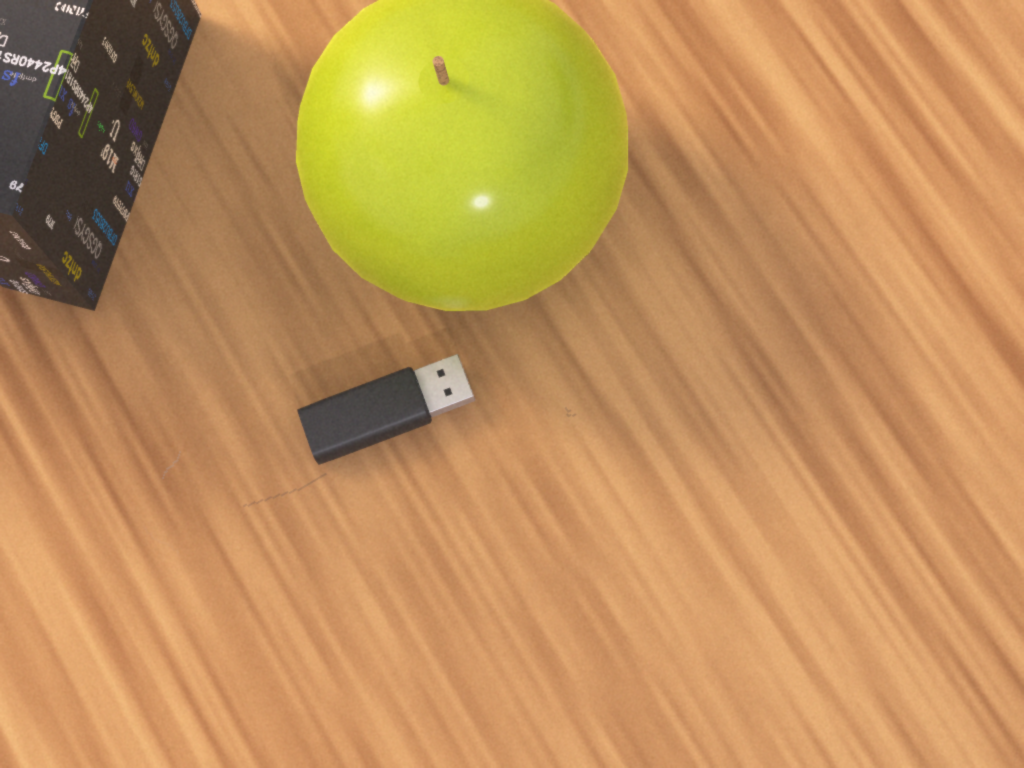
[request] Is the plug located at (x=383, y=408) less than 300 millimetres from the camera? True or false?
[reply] False.
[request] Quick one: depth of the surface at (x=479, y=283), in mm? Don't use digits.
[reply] Five hundred five millimetres.
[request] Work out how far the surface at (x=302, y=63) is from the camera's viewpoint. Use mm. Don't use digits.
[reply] Five hundred seventy-six millimetres.
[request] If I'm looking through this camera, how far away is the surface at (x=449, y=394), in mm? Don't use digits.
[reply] Five hundred thirty-eight millimetres.
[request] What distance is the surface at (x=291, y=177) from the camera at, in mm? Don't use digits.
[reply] Five hundred sixty-seven millimetres.
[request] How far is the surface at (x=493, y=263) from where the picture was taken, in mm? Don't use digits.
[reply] Four hundred ninety-nine millimetres.
